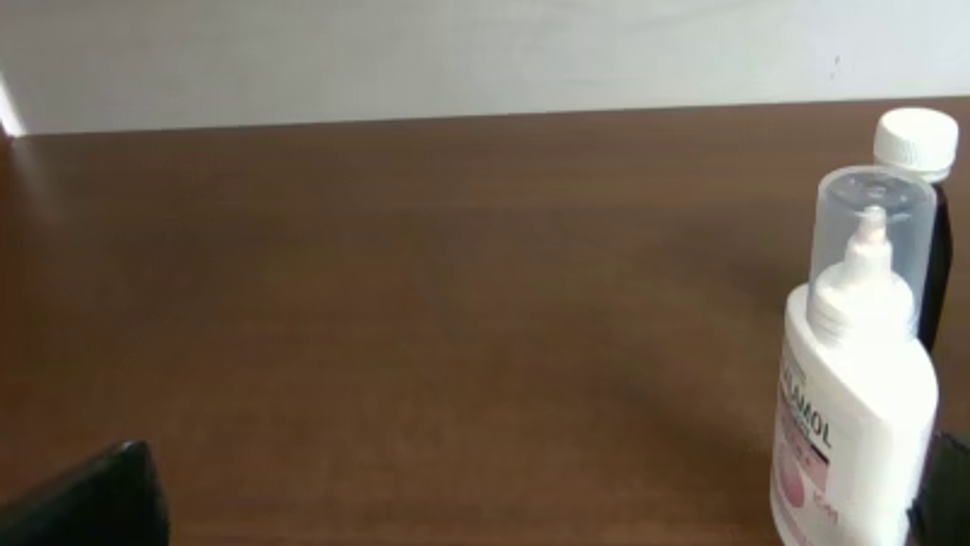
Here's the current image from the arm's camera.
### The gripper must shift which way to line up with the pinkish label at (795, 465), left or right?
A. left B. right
B

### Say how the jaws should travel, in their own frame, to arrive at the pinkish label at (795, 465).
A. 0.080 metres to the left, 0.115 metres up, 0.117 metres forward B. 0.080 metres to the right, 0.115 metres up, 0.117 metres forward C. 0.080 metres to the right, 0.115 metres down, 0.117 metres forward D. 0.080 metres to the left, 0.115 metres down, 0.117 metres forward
C

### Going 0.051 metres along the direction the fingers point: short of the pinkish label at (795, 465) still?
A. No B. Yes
B

